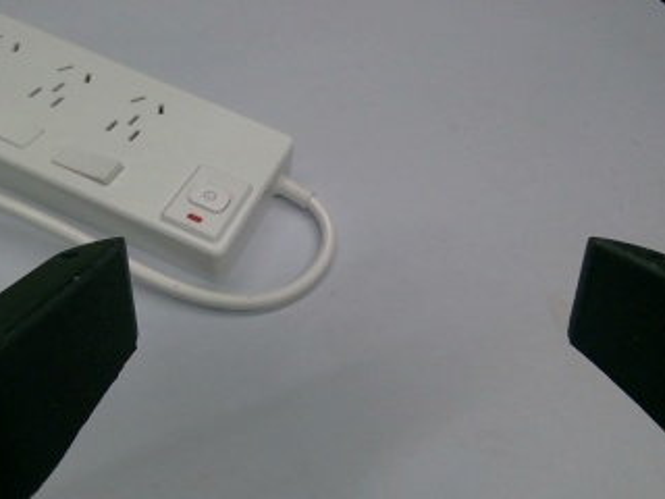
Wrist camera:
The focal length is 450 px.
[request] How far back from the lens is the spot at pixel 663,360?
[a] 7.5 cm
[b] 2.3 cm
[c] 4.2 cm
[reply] a
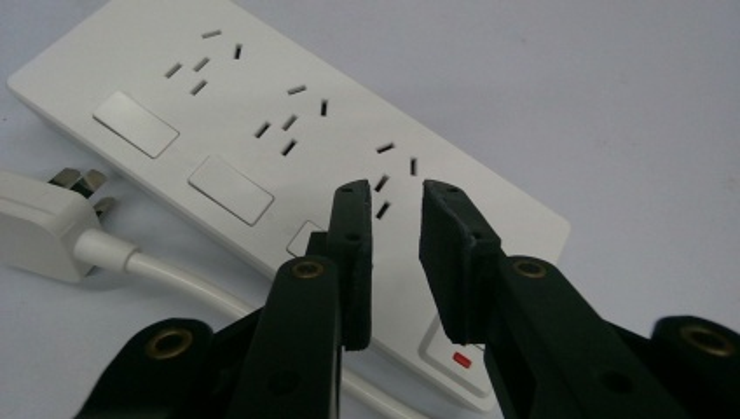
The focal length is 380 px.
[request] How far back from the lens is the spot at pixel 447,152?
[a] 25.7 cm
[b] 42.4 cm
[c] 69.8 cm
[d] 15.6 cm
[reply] d
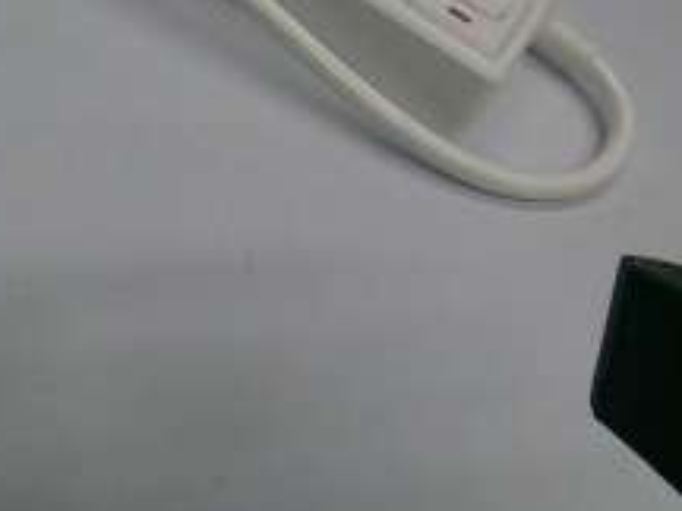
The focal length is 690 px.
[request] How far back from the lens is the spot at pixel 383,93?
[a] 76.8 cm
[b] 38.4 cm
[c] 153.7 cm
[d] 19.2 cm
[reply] d
